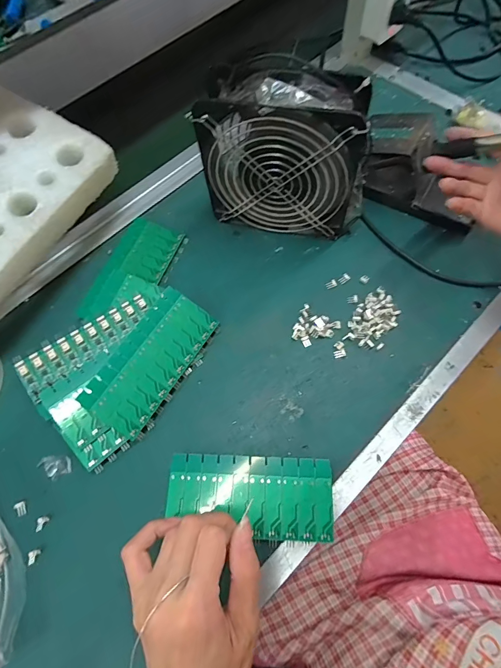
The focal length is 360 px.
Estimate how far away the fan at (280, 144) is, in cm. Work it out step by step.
Edges: (279, 52), (279, 233)
Actual size ≈ 18.1 cm
Apparent size = 233 - 52 = 181 px
Depth = focal length * actual size / apparent size = 360 * 18.1 / 181 = 36.0 cm
